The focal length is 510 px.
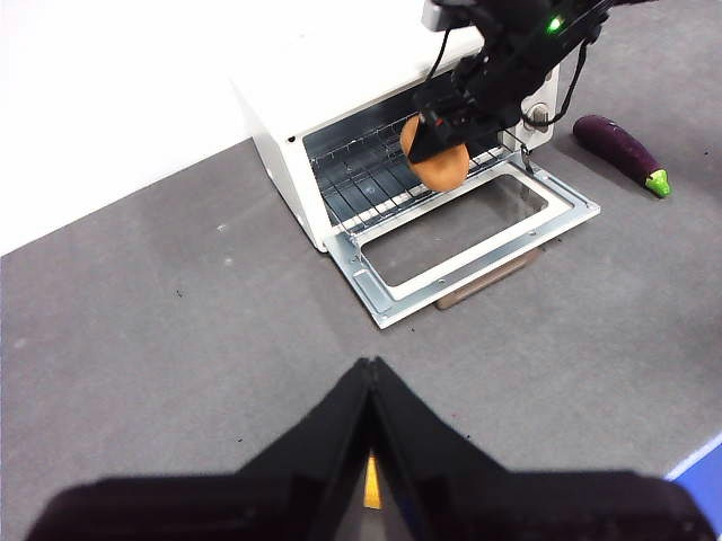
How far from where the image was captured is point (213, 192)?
0.817 m

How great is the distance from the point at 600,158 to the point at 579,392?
1.168 ft

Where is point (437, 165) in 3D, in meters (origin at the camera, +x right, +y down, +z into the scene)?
(0.075, -0.118, 0.567)

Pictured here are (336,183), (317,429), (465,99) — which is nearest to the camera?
(317,429)

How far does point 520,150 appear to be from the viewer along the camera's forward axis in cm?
67.8

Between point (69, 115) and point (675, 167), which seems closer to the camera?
point (675, 167)

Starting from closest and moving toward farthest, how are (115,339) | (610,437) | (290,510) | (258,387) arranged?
1. (290,510)
2. (610,437)
3. (258,387)
4. (115,339)

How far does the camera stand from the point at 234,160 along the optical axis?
0.864 meters

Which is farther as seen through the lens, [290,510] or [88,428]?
[88,428]

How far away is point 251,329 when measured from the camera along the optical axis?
2.046 ft

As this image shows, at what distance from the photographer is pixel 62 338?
66.9cm

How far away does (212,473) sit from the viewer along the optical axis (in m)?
0.514

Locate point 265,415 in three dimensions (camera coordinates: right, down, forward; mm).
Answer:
(-110, 153, 545)

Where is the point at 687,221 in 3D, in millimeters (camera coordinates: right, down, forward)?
(373, -59, 605)

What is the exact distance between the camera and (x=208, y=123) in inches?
33.38

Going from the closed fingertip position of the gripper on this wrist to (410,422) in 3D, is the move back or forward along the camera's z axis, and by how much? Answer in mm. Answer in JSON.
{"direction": "back", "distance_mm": 29}

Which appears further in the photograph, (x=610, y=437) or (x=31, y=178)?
(x=31, y=178)

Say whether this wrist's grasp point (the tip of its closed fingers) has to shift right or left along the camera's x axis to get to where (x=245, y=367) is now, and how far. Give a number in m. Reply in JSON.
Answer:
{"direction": "left", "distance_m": 0.144}

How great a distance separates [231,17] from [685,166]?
66.5 centimetres

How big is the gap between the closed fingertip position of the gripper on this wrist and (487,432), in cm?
40.3

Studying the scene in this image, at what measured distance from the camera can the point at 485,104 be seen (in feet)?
1.606

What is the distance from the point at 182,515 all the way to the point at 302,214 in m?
0.581

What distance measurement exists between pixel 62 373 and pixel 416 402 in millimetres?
662

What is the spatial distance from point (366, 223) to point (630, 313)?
0.316 meters

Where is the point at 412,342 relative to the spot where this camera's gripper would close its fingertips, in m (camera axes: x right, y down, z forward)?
(0.047, 0.049, 0.447)

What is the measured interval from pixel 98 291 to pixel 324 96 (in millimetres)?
426

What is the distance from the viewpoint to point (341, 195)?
0.698 m
